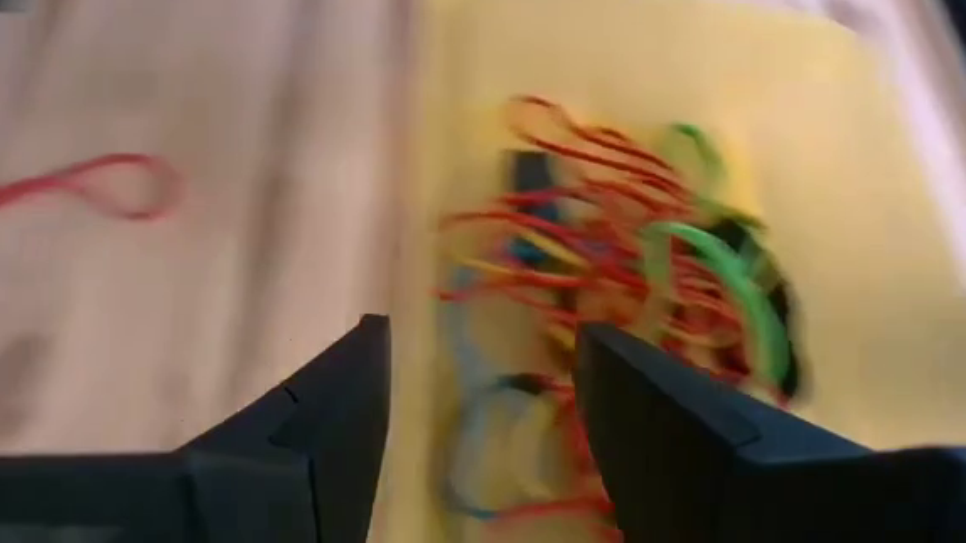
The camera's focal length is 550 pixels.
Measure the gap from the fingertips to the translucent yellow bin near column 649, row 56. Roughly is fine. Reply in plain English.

The gap between the jaw tips and the translucent yellow bin near column 649, row 56 is about 7 inches.

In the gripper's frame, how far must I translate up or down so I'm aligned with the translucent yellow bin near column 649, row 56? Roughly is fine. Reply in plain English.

The up/down move of the end effector in its own frame that lines it up with the translucent yellow bin near column 649, row 56 is 2 inches up.

